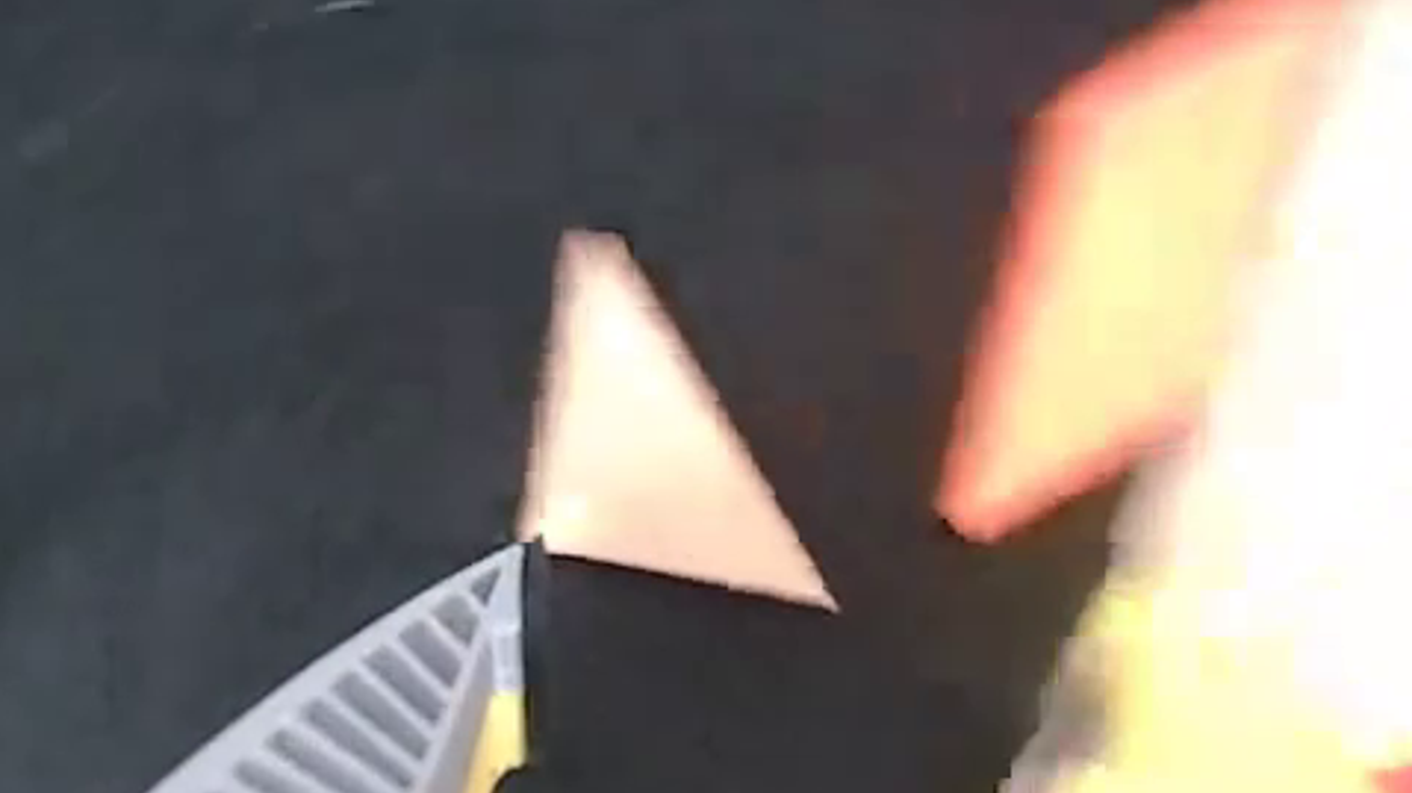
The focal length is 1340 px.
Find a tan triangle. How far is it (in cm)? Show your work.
Location: (644, 476)
Edge pixels: (518, 526), (720, 410)
Size in the image = √((720 − 518)² + (526 − 410)²) = 233 px
Actual size ≈ 2.6 cm
Depth = focal length × actual size ÷ size in the image = 1340 × 2.6 ÷ 233 = 15.0 cm
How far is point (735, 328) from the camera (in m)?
0.150
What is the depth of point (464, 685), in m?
0.107
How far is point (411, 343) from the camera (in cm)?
14.4
